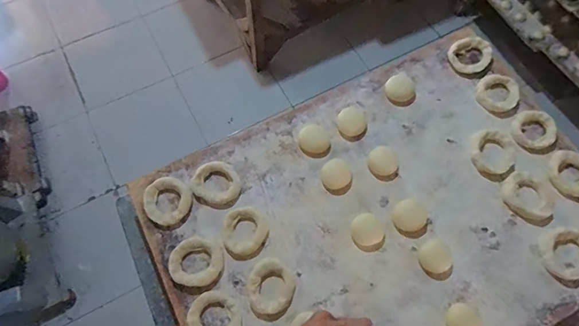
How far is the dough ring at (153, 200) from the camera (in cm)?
53.5
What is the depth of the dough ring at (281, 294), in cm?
49.4
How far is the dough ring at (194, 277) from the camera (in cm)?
49.9
